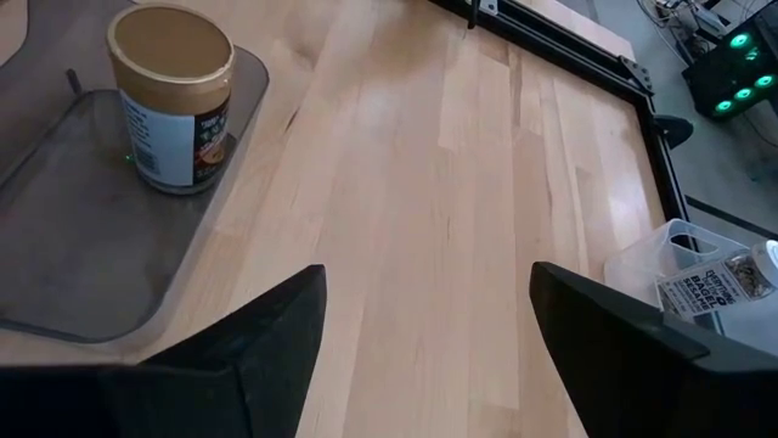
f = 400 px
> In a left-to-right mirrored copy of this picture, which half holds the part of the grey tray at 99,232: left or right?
Right.
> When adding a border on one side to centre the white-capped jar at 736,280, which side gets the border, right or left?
Right.
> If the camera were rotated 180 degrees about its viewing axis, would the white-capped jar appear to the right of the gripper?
No.
